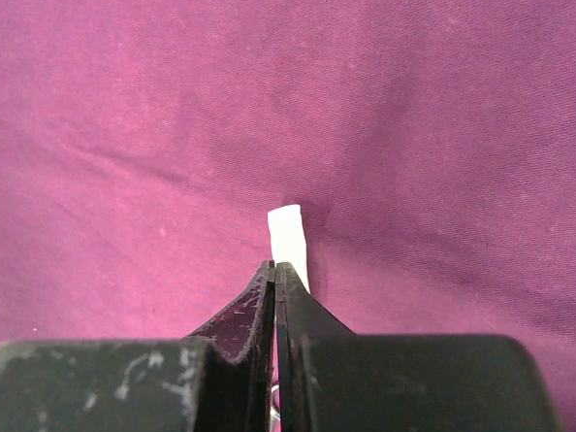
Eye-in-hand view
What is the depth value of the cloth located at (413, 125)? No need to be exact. Roughly 13 centimetres
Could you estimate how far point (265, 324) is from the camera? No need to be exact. Roughly 9 centimetres
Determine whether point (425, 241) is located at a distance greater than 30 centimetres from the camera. No
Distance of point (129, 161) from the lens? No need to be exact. Roughly 19 centimetres
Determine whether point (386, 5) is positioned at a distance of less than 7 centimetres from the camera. No
